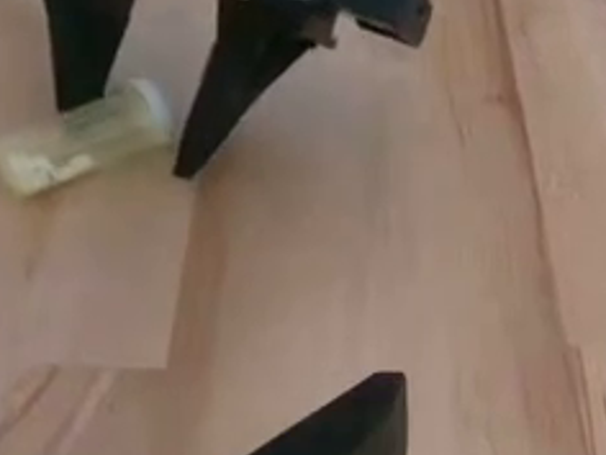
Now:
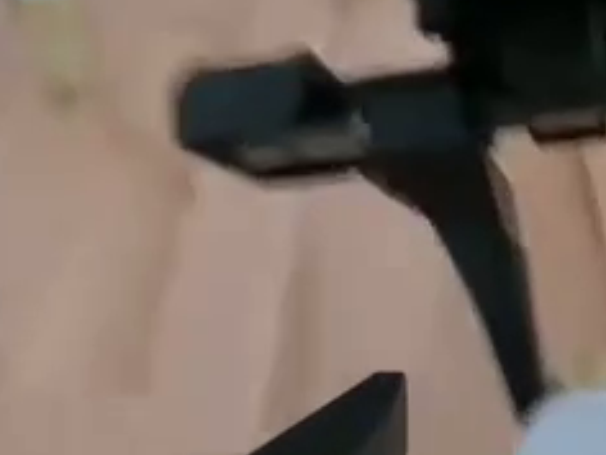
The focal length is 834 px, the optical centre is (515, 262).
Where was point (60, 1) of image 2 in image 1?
out of view
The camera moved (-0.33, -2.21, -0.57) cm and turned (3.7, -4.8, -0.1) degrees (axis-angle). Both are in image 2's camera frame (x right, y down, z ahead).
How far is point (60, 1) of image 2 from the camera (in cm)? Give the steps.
Same point in image 1: out of view, so can't triangulate
Depth by eye ≈ 37.0 cm
